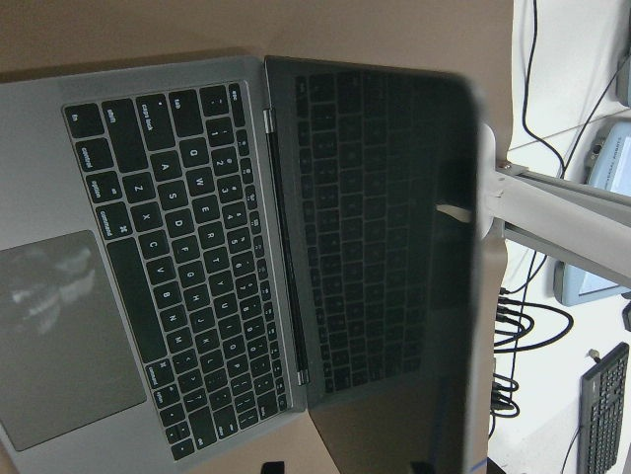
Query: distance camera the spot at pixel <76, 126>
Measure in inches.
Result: 10.3in, roughly.
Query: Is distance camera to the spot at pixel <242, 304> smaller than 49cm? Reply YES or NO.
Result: YES
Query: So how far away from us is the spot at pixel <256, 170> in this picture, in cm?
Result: It's roughly 32.3cm from the lens.
